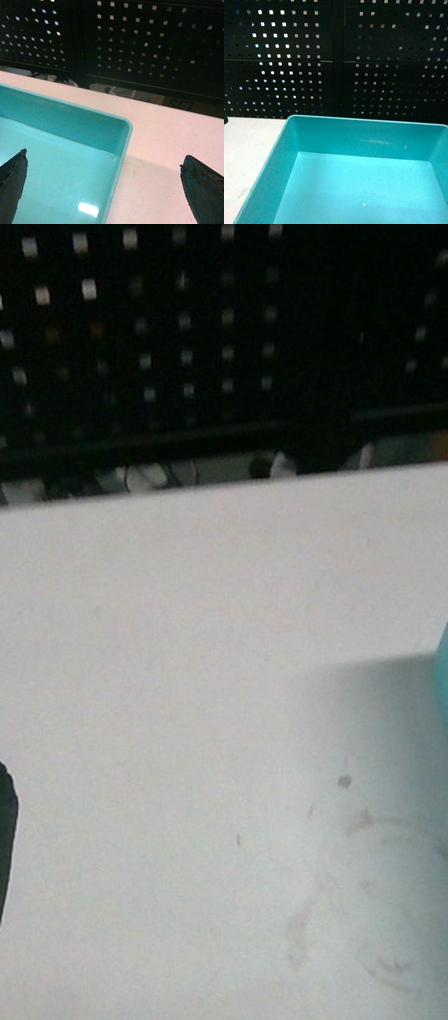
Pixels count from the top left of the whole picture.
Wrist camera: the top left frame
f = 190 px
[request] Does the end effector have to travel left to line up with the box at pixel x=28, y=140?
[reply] yep
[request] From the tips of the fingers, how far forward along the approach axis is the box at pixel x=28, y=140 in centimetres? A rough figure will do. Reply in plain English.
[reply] 20 cm forward.
